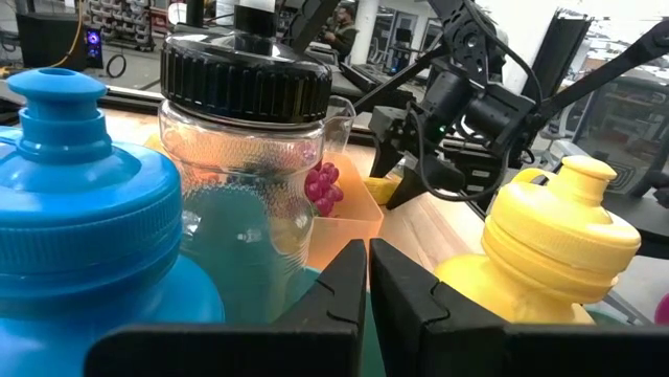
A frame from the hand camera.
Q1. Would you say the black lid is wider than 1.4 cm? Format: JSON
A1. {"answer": true}

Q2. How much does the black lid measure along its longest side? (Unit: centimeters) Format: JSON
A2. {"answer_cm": 6.3}

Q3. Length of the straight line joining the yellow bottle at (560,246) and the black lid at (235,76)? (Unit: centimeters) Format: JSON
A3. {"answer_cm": 12.7}

